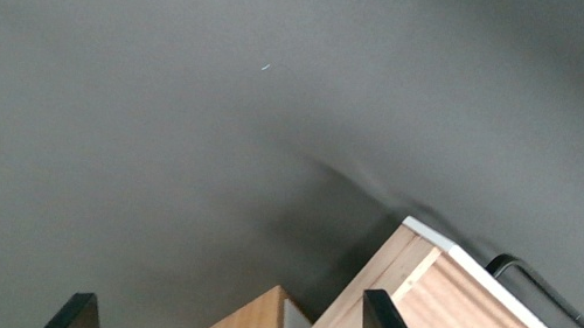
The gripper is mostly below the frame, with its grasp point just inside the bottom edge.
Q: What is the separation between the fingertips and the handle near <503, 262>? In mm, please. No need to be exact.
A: about 435 mm
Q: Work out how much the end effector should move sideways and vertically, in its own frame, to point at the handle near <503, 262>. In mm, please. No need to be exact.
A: right: 276 mm, then down: 90 mm
